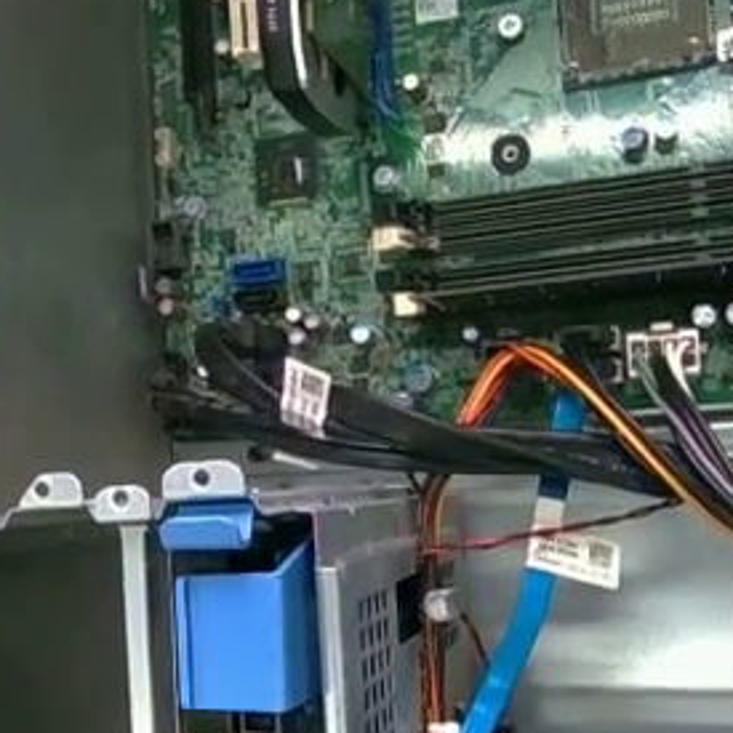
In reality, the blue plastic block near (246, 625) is 27 mm wide.
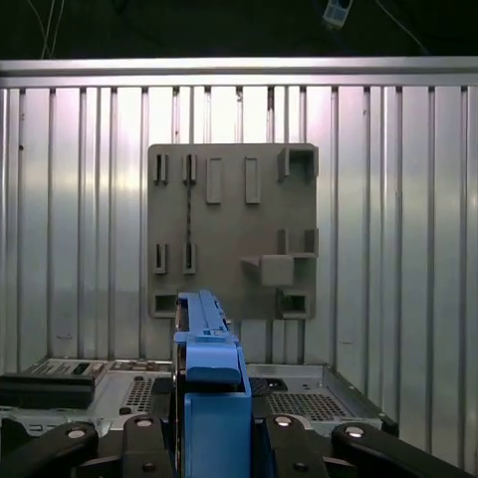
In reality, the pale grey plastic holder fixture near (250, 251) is 201 mm wide.
